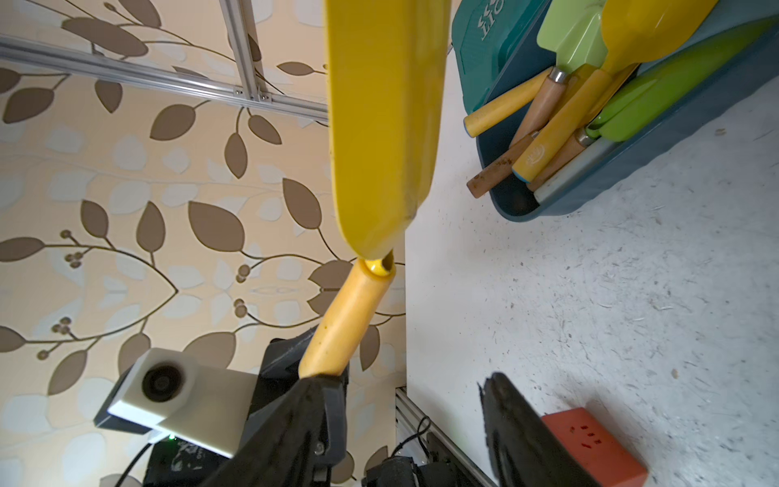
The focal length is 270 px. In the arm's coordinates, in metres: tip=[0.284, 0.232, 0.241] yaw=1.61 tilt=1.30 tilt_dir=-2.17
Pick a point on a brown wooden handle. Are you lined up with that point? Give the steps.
Brown wooden handle: pixel (553, 88)
Going straight down, the gripper lands at: (750, 346)
Offset right in the image ≈ -0.076 m
Offset up in the image ≈ 0.204 m
Image right, in the arm's axes = (cos(yaw), sin(yaw)) = (cos(1.61), sin(1.61)) = (-0.039, 0.999)
Image up, in the arm's axes = (-sin(yaw), cos(yaw)) = (-0.999, -0.039)
Move = offset right · image right + offset up · image up = -0.076 · (-0.039, 0.999) + 0.204 · (-0.999, -0.039) = (-0.201, -0.084) m
New position = tip + move = (0.284, 0.232) + (-0.201, -0.084) = (0.083, 0.148) m
Length of the move = √((-0.201)² + (-0.084)²) = 0.218 m
Lined up (within 0.02 m)? 0.218 ≥ 0.02, so no
